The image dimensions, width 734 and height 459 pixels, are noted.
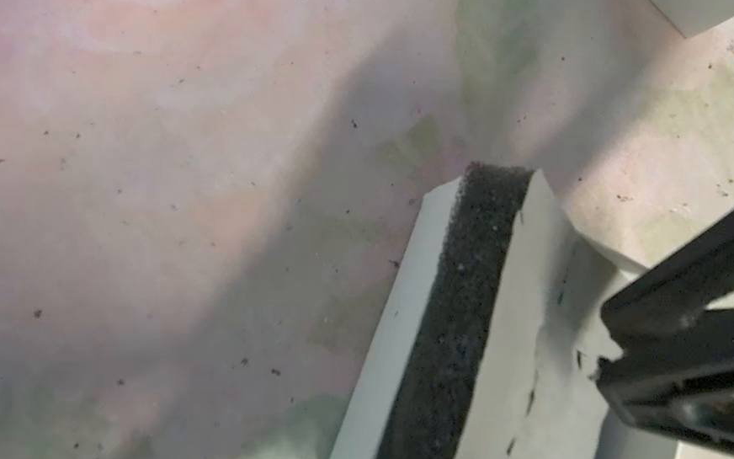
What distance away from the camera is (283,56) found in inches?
5.50

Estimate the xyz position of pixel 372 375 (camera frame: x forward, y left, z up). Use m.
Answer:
(0.136, -0.002, -0.031)

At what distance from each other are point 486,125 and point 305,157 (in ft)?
0.16

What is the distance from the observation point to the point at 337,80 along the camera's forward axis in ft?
0.47

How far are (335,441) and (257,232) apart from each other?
0.05m

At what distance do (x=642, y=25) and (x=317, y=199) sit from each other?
116mm

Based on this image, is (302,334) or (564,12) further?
(564,12)

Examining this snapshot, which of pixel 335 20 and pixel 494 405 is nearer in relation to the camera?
pixel 494 405

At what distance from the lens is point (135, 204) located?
13.1 cm

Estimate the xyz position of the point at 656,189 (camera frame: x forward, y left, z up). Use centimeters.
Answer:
(16.5, -9.0, 1.1)

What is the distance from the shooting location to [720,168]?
6.73 inches

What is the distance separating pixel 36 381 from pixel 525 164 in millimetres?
122

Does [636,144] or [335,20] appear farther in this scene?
[636,144]

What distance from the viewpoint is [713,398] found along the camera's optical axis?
9.1cm

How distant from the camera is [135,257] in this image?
0.13 metres

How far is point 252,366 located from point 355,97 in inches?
2.53

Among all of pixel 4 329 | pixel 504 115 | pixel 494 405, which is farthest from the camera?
pixel 504 115

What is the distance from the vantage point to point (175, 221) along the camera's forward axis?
13.3 cm

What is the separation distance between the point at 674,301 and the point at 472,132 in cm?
6.8

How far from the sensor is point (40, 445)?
0.13 m

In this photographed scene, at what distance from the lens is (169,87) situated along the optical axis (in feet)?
0.44

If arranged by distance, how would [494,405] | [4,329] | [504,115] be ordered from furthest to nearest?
[504,115] > [4,329] > [494,405]

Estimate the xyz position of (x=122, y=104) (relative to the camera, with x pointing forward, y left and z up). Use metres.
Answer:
(0.131, 0.053, 0.026)
